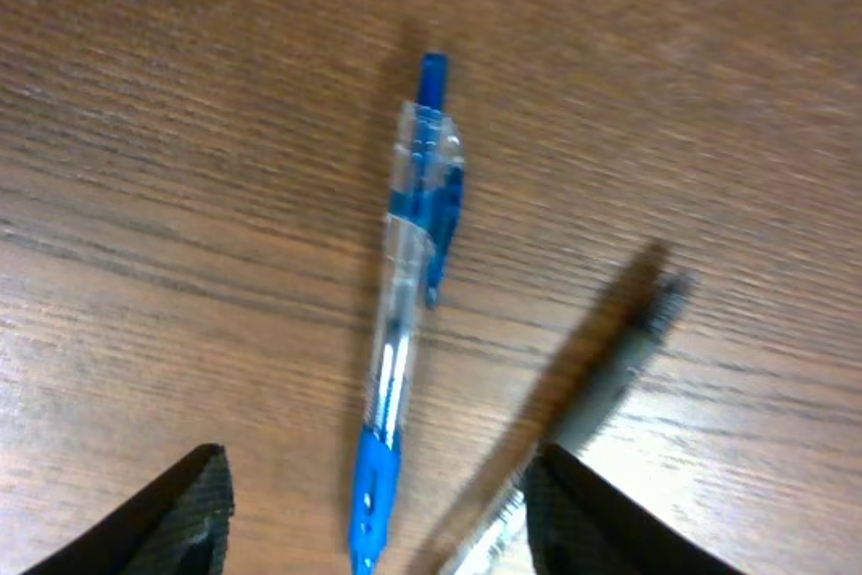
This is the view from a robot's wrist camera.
<question>After turning the picture upside down, would the blue pen near (427, 145) end up nearer the bottom edge than the grey pen near (635, 347)?</question>
<answer>yes</answer>
<question>If the grey pen near (635, 347) slid steadily rightward across the picture while the blue pen near (427, 145) stayed put, would their side-to-side gap shrink at first?</question>
<answer>no</answer>
<question>From the camera's viewpoint, on which side of the blue pen near (427, 145) is the grey pen near (635, 347) located: left or right?</question>
<answer>right</answer>
